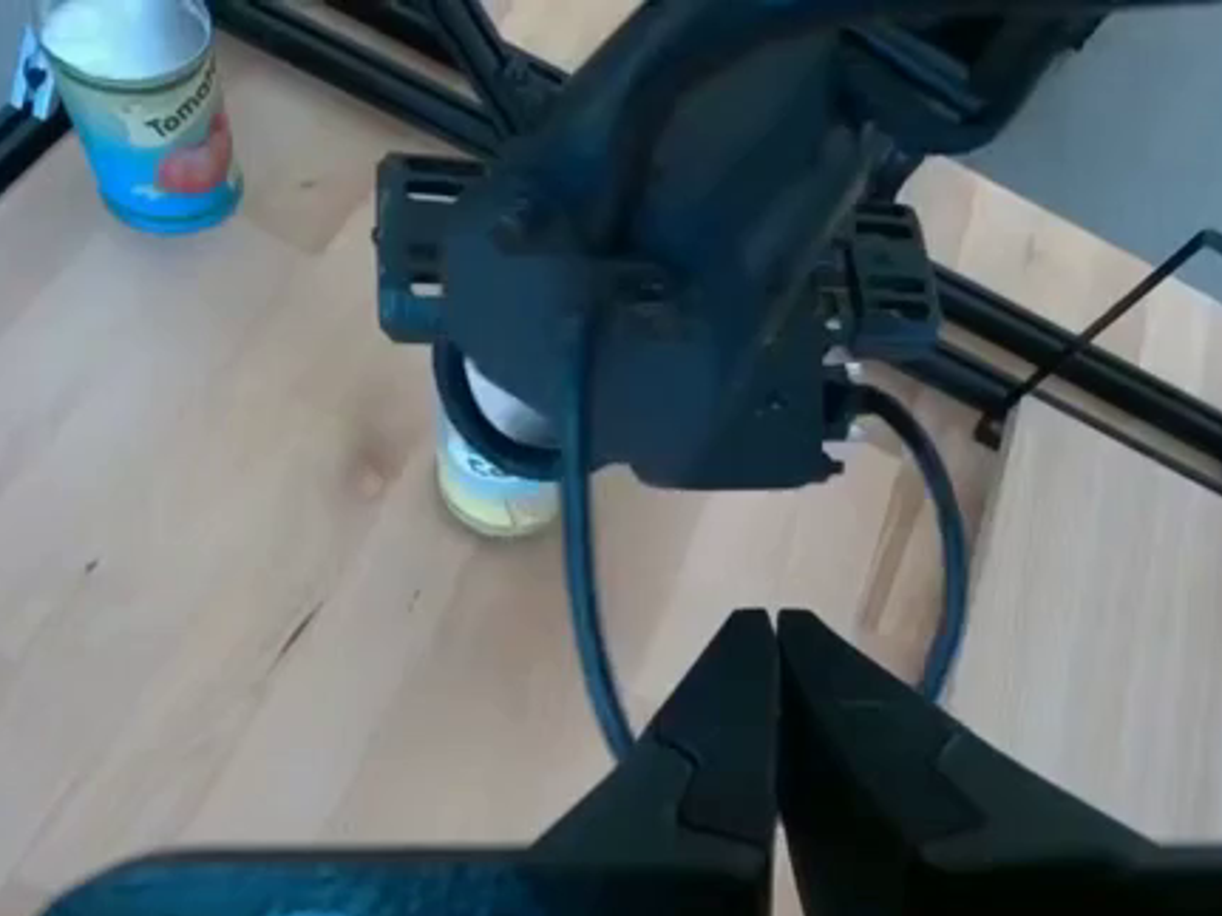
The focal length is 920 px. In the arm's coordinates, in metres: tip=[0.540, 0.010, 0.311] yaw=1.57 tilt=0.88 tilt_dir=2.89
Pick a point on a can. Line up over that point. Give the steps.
Can: pixel (129, 46)
Going straight down, the gripper lands at: (483, 892)
Error right in the image ≈ -0.188 m
Error up in the image ≈ 0.309 m
Image right, in the arm's axes = (cos(yaw), sin(yaw)) = (cos(1.57), sin(1.57)) = (0.001, 1.000)
Image up, in the arm's axes = (-sin(yaw), cos(yaw)) = (-1.000, 0.001)
Move = error right · image right + error up · image up = -0.188 · (0.001, 1.000) + 0.309 · (-1.000, 0.001) = (-0.309, -0.188) m
Goal = tip + move = (0.540, 0.010) + (-0.309, -0.188) = (0.231, -0.178) m
Length of the move = √((-0.309)² + (-0.188)²) = 0.362 m
Lined up before the move (within 0.02 m)? 0.362 ≥ 0.02, so no
